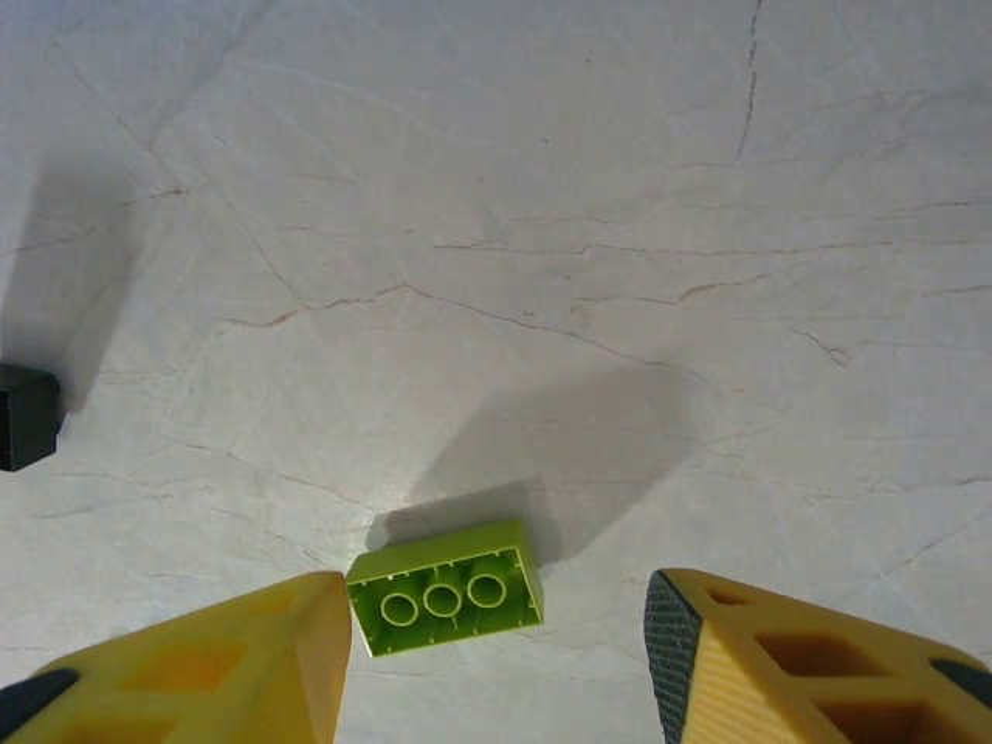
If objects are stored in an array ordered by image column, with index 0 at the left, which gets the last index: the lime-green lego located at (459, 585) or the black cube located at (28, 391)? the lime-green lego
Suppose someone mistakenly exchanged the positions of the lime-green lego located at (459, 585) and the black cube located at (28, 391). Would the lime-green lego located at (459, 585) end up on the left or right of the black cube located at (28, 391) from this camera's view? left
